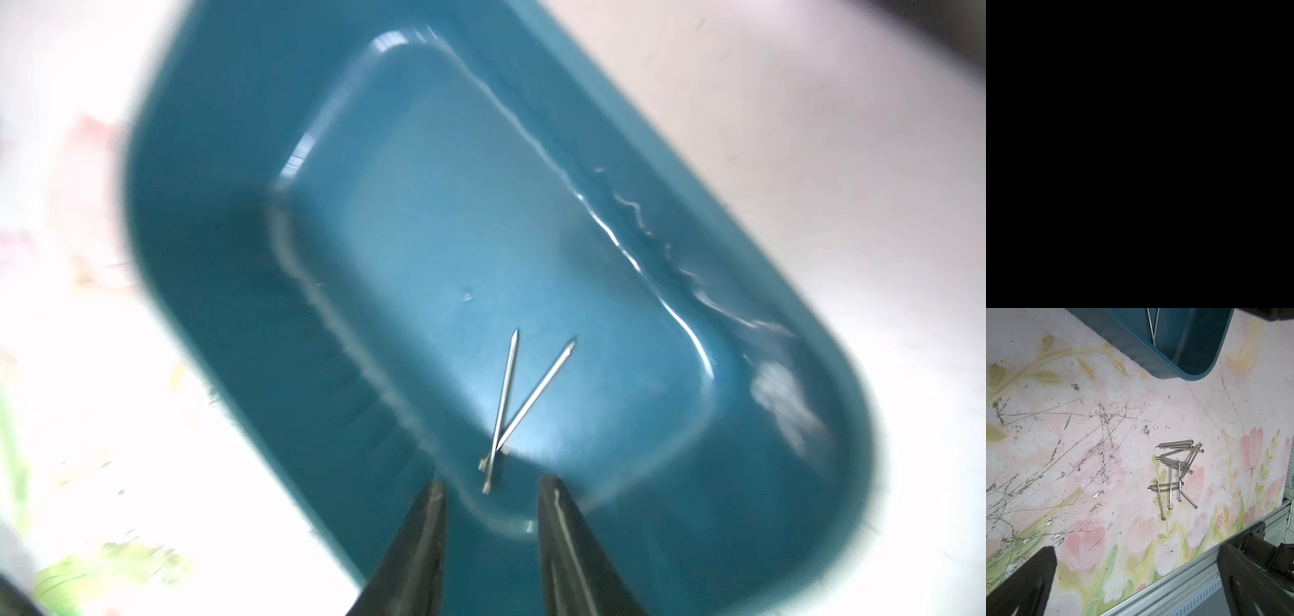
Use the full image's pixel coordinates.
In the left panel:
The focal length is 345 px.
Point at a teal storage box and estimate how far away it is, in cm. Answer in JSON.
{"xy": [203, 238], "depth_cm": 15.5}
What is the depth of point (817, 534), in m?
0.085
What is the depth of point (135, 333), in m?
0.243
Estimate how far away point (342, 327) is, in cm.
18.8
